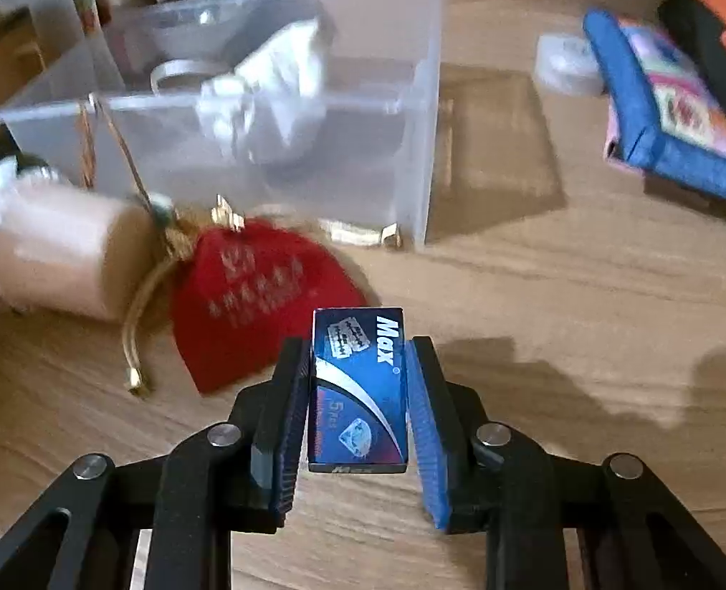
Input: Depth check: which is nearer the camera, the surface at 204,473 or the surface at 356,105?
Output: Between the surface at 204,473 and the surface at 356,105, the one that comes first in depth is the surface at 204,473.
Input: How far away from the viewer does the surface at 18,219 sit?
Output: The z-distance from the camera to the surface at 18,219 is 143 mm.
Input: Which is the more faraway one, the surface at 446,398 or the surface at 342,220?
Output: In terms of distance to the camera, between the surface at 446,398 and the surface at 342,220 the larger belongs to the surface at 342,220.
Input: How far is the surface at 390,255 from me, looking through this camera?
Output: Along the camera's viewing axis, the surface at 390,255 is 206 mm out.
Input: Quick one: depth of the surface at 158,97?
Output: In this image, the depth of the surface at 158,97 is roughly 164 mm.
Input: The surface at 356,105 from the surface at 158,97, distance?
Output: The estimated distance from the surface at 158,97 to the surface at 356,105 is 89 mm.
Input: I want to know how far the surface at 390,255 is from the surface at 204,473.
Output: A straight line from the surface at 390,255 to the surface at 204,473 would be 151 mm long.
